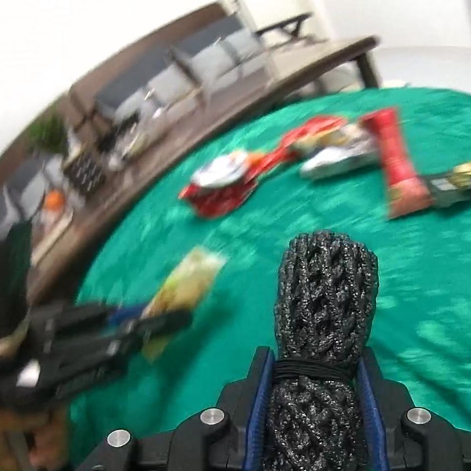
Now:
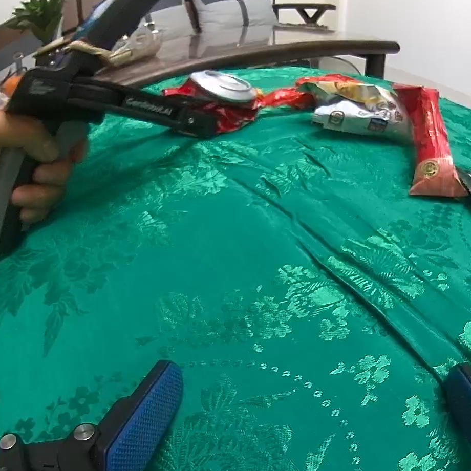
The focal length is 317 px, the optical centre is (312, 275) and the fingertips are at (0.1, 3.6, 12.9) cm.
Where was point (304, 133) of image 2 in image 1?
[305, 185]
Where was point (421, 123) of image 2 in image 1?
[385, 151]
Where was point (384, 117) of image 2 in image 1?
[361, 151]
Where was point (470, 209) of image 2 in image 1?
[441, 213]
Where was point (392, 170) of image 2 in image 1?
[376, 198]
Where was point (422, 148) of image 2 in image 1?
[390, 175]
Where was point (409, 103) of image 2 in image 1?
[374, 130]
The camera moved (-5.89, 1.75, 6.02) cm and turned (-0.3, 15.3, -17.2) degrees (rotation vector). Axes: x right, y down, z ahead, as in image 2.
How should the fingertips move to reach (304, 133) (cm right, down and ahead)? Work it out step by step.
Match in image 1: (305, 185)
Lens distortion: noticeable, but triangulation still works here
With the camera's turn undone = (305, 185) rotated by (0.3, -15.3, 17.2) degrees = (248, 170)
Shift in x = 248 - 304 = -56 px
Pixels from centre = 248 - 312 = -64 px
Depth = (focal length * move right - pixels from centre * move ahead) / shift = (317 * (-5.89) - (-64) * 6.02) / (-56) = (-1867.13 - (-385.28)) / (-56) = -1481.85 / (-56) = 26.5 cm
Right of the camera ≈ -0.6 cm
Down from the camera ≈ -12.8 cm
Offset = (right, down, depth) - fingertips = (-0.6, -12.8, 26.5) - (0.1, 3.6, 12.9) = (-0.7, -16.4, 13.6) cm
Would the fingertips close on that exact spot? no
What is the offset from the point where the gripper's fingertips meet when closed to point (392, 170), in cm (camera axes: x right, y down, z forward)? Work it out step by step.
Match in image 1: (376, 198)
Lens distortion: small
With the camera's turn undone = (376, 198) rotated by (0.3, -15.3, 17.2) degrees = (311, 208)
Shift in x = 311 - 392 = -81 px
Pixels from centre = 311 - 312 = -1 px
Depth = (focal length * move right - pixels from centre * move ahead) / shift = (317 * (-5.89) - (-1) * 6.02) / (-81) = (-1867.13 - (-6.02)) / (-81) = -1861.11 / (-81) = 23.0 cm
Right of the camera ≈ 6.3 cm
Down from the camera ≈ -8.2 cm
Offset = (right, down, depth) - fingertips = (6.3, -8.2, 23.0) - (0.1, 3.6, 12.9) = (6.2, -11.8, 10.1) cm
Would the fingertips close on that exact spot? no
